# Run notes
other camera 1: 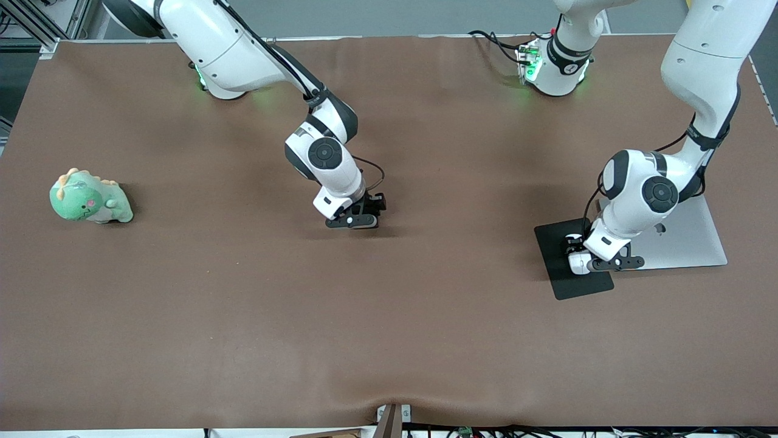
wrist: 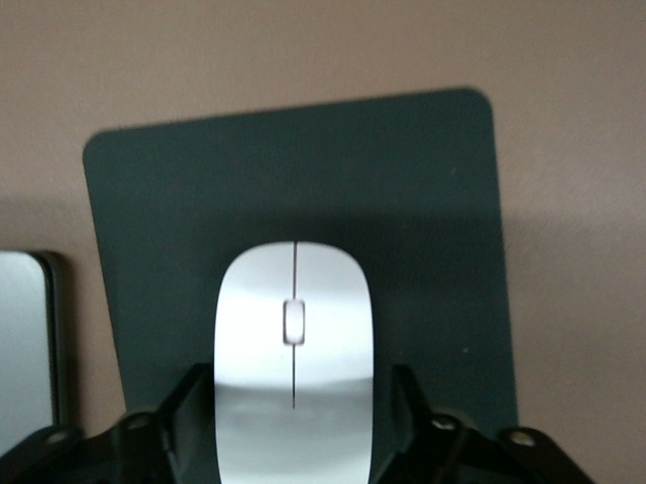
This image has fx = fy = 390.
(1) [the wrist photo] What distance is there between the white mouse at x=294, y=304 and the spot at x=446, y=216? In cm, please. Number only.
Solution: 7.2
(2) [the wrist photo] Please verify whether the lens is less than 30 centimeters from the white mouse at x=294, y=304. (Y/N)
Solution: Y.
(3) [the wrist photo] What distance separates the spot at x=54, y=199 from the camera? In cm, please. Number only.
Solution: 15.5
